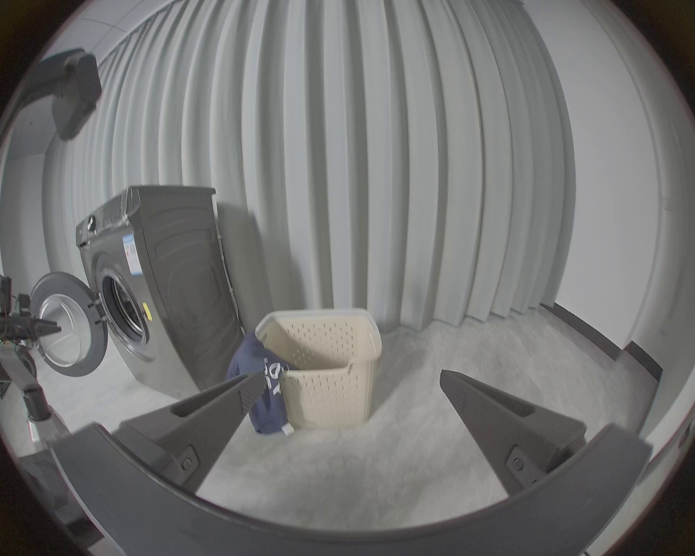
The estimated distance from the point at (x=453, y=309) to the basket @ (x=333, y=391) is 89.8 centimetres.
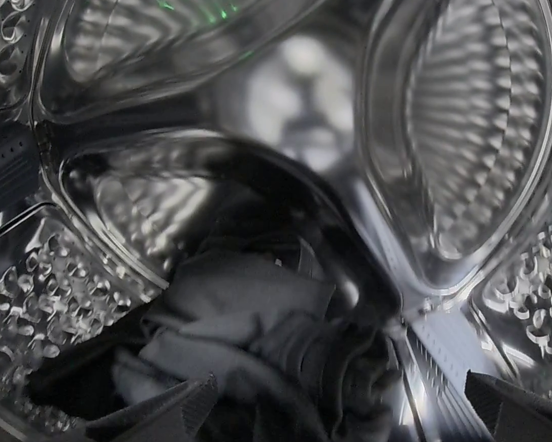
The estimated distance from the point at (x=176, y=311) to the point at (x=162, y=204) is 11.5 centimetres.
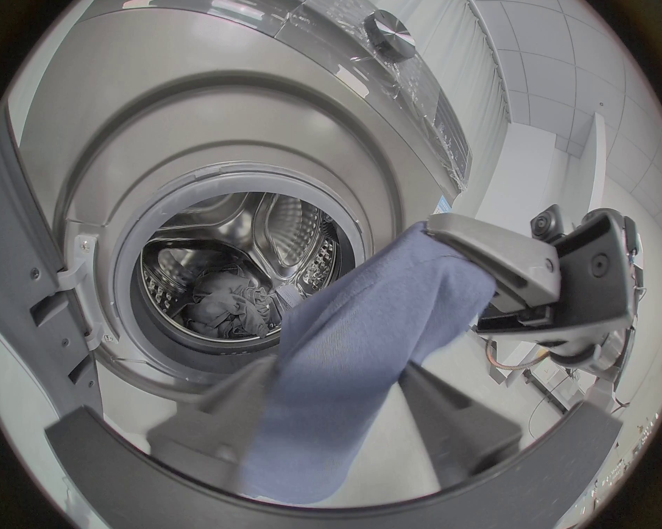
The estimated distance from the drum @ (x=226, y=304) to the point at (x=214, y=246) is 16.5 centimetres.
